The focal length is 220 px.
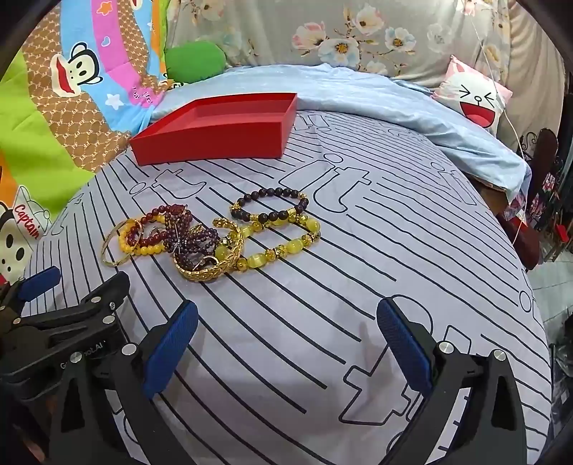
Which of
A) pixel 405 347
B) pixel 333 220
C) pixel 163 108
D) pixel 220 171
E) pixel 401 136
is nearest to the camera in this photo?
pixel 405 347

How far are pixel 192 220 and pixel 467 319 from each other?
0.254 m

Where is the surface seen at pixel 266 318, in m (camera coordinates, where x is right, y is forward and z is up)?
(-0.013, 0.134, -0.049)

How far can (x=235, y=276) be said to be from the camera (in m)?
0.157

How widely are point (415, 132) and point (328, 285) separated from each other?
0.464 meters

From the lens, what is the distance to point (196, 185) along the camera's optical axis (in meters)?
0.235

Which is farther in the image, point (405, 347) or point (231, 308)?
point (231, 308)

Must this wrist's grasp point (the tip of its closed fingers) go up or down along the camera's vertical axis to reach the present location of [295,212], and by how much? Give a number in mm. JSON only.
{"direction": "up", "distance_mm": 60}

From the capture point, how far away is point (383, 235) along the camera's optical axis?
181 millimetres

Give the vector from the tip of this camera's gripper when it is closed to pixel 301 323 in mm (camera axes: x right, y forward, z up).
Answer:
(7, 3, -15)

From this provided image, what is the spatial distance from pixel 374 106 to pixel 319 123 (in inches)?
6.69

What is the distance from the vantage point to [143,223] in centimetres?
19.2

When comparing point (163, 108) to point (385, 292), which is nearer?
point (385, 292)

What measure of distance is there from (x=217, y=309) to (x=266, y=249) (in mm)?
62

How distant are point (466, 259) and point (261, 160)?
0.259m

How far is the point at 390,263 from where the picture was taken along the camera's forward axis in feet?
0.529

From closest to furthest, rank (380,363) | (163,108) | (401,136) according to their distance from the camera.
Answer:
(380,363) → (401,136) → (163,108)

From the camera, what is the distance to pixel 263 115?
41.6 centimetres

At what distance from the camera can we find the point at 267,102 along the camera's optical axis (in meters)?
0.414

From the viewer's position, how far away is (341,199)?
0.214 metres

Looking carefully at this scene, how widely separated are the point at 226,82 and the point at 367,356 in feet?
2.820

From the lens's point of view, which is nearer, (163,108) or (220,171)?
(220,171)

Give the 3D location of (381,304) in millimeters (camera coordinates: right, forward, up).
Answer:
(52, 113, -35)

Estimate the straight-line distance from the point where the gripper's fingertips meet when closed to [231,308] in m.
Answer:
0.040

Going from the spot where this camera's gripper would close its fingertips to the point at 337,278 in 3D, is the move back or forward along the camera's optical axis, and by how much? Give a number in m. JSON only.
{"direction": "forward", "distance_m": 0.024}

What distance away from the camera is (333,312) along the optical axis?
13.7 cm

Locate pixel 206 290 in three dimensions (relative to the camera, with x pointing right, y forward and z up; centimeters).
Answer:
(-5.8, 14.8, -3.5)
